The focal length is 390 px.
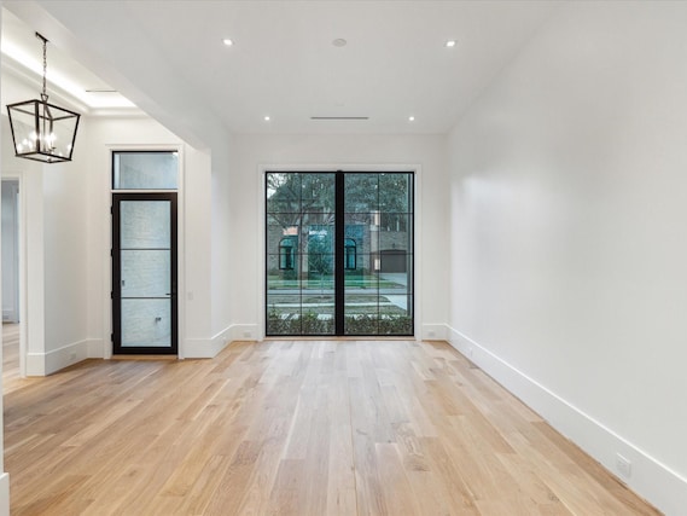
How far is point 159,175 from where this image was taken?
5196 mm

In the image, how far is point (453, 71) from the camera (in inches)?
159

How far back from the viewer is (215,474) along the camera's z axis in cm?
234

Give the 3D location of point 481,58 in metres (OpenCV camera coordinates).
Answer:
(1.31, -1.90, 3.74)

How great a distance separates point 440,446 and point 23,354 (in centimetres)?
457

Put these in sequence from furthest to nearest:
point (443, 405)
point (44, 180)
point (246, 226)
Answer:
point (246, 226) → point (44, 180) → point (443, 405)

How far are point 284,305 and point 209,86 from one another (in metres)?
3.32

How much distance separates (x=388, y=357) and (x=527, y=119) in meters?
3.18

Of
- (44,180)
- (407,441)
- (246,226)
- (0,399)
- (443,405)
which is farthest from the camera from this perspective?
(246,226)

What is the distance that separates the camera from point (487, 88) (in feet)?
14.3

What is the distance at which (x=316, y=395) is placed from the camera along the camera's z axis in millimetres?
3682

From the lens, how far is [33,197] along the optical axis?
436 cm

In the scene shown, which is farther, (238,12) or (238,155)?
(238,155)

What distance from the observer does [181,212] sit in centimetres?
510

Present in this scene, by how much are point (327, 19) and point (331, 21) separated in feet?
0.11

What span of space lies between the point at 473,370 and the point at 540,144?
257 centimetres

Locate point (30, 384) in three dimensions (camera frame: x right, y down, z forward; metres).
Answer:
(-3.29, 1.33, 4.04)

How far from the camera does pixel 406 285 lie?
623 cm

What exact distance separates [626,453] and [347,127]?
15.9ft

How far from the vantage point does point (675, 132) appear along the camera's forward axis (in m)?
1.97

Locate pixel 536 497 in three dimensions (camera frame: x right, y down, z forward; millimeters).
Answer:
(1044, 1293, 2126)

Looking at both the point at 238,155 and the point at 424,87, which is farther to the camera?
the point at 238,155

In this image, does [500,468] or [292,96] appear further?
[292,96]
